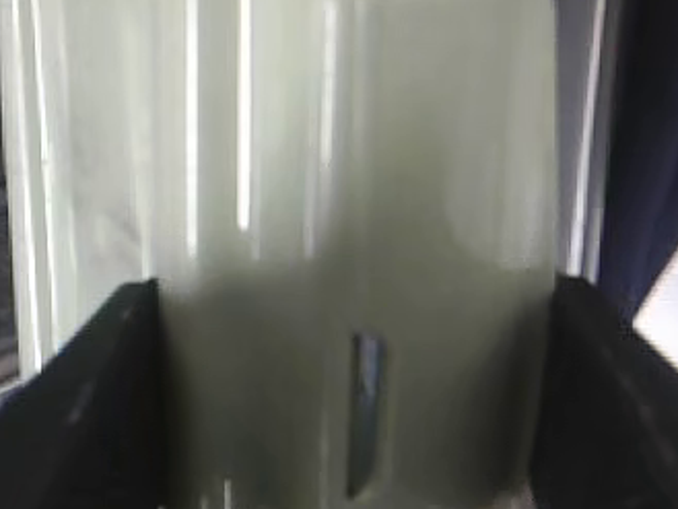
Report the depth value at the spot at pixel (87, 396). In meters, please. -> 0.092 meters
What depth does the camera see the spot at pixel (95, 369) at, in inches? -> 3.8 inches
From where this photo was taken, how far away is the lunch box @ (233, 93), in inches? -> 3.5 inches
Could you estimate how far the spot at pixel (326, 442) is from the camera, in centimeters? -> 9.2 centimeters
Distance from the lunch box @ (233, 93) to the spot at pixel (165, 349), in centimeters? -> 3.4 centimeters
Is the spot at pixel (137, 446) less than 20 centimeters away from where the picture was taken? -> yes
